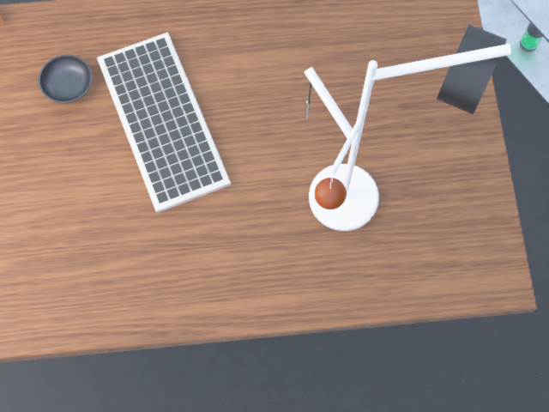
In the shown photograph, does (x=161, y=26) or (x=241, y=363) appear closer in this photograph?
(x=161, y=26)

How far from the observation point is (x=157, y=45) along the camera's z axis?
5.096 ft

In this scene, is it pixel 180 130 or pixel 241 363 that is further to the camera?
pixel 241 363

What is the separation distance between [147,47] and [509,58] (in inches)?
52.25

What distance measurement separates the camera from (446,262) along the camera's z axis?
1444 millimetres

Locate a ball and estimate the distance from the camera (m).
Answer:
[329, 194], 1.168 m

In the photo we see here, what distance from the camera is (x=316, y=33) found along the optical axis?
1577 millimetres

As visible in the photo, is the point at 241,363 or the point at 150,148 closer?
the point at 150,148

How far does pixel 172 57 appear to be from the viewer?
1543mm

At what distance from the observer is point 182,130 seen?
149.9 centimetres

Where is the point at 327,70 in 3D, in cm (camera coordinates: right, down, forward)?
(9.1, -23.3, 155.4)

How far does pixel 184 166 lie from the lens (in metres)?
1.478

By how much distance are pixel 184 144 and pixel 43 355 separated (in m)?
0.405

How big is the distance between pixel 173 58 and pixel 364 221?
43.3 centimetres

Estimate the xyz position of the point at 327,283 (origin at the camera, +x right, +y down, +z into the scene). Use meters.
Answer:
(0.084, 0.123, 1.432)

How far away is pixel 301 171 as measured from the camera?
1494mm

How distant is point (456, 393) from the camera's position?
2242mm

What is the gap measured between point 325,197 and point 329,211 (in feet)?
0.945
